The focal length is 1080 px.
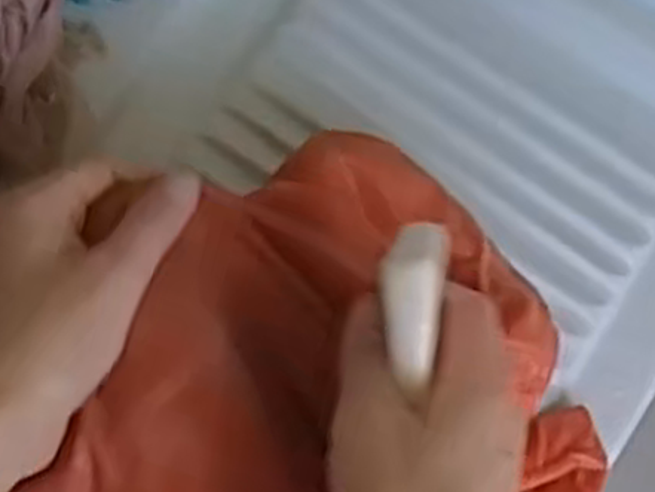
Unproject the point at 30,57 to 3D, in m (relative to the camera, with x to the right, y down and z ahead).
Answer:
(-0.120, -0.077, 0.430)

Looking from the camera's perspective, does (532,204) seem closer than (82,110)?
No

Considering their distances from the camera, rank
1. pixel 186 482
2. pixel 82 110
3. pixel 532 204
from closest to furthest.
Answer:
pixel 186 482, pixel 82 110, pixel 532 204

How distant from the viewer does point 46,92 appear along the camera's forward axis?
0.44 meters

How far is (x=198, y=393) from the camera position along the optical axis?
0.34m

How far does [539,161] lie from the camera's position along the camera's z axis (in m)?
0.52

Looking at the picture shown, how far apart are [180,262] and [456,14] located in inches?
9.19

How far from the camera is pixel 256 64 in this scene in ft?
1.64

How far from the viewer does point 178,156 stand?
0.47 m

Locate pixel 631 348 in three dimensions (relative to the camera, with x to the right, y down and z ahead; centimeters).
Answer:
(12.6, 4.5, 49.4)

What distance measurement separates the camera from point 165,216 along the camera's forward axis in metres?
0.36

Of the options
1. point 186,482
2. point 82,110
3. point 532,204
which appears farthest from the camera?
point 532,204

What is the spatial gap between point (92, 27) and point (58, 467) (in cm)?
21.6

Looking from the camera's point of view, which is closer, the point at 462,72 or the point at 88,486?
the point at 88,486

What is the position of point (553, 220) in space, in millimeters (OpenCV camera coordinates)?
(95, -10, 502)

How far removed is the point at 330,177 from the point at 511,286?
3.27 inches

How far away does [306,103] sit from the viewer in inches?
19.74

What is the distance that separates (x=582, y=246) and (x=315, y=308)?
0.16 meters

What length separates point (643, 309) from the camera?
1.632ft

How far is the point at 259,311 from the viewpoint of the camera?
0.37 meters

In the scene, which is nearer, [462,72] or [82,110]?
[82,110]

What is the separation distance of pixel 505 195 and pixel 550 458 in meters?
0.12

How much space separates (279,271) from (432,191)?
97 mm
